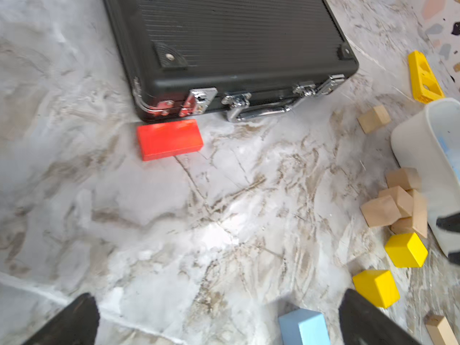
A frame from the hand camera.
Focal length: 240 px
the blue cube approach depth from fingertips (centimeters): 6.9
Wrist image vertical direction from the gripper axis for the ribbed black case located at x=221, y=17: up
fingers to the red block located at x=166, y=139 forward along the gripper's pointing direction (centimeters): 15.6
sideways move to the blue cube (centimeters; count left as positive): -7.4
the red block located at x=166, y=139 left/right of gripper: left
